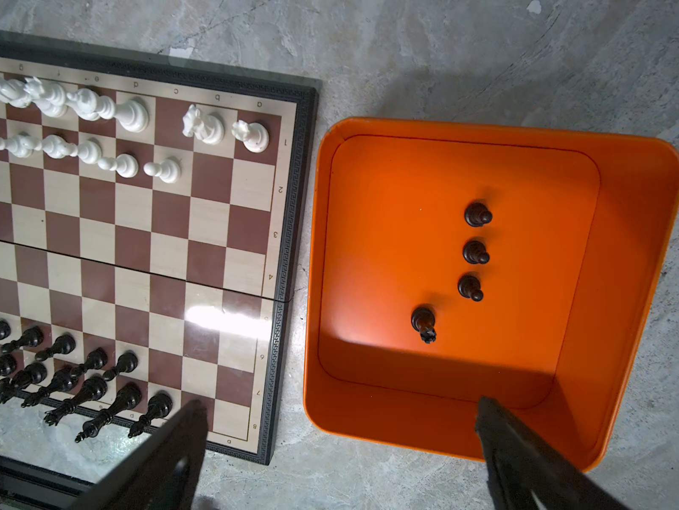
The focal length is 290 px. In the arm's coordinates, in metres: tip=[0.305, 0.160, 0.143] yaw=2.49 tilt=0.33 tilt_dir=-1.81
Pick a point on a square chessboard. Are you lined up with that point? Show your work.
Square chessboard: at (98, 253)
Where the gripper would land: (360, 290)
Gap right in the picture ≈ -0.211 m
Gap up in the picture ≈ 0.025 m
Picture right, in the arm's axes = (cos(yaw), sin(yaw)) = (cos(2.49), sin(2.49)) = (-0.795, 0.606)
Picture up, in the arm's axes = (-sin(yaw), cos(yaw)) = (-0.606, -0.795)
Move = gap right × picture right + gap up × picture up = -0.211 × (-0.795, 0.606) + 0.025 × (-0.606, -0.795) = (0.153, -0.148) m
Goal = tip + move = (0.305, 0.160) + (0.153, -0.148) = (0.458, 0.012) m
Length of the move = √(0.153² + (-0.148)²) = 0.213 m
Lined up (within 0.02 m)? 0.213 ≥ 0.02, so no
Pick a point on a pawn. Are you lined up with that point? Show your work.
Pawn: at (160, 404)
Where the gripper would land: (360, 290)
Gap right in the picture ≈ -0.167 m
Gap up in the picture ≈ -0.095 m
Picture right, in the arm's axes = (cos(yaw), sin(yaw)) = (cos(2.49), sin(2.49)) = (-0.795, 0.606)
Picture up, in the arm's axes = (-sin(yaw), cos(yaw)) = (-0.606, -0.795)
Move = gap right × picture right + gap up × picture up = -0.167 × (-0.795, 0.606) + (-0.095) × (-0.606, -0.795) = (0.190, -0.026) m
Goal = tip + move = (0.305, 0.160) + (0.190, -0.026) = (0.495, 0.134) m
Length of the move = √(0.190² + (-0.026)²) = 0.192 m
Lined up (within 0.02 m)? 0.192 ≥ 0.02, so no
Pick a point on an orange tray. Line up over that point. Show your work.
Orange tray: at (579, 195)
Where the gripper would land: (360, 290)
Gap right in the picture ≈ 0.146 m
Gap up in the picture ≈ 0.067 m
Picture right, in the arm's axes = (cos(yaw), sin(yaw)) = (cos(2.49), sin(2.49)) = (-0.795, 0.606)
Picture up, in the arm's axes = (-sin(yaw), cos(yaw)) = (-0.606, -0.795)
Move = gap right × picture right + gap up × picture up = 0.146 × (-0.795, 0.606) + 0.067 × (-0.606, -0.795) = (-0.157, 0.035) m
Goal = tip + move = (0.305, 0.160) + (-0.157, 0.035) = (0.148, 0.195) m
Length of the move = √((-0.157)² + 0.035²) = 0.161 m
Lined up already (within 0.02 m)? 0.161 ≥ 0.02, so no
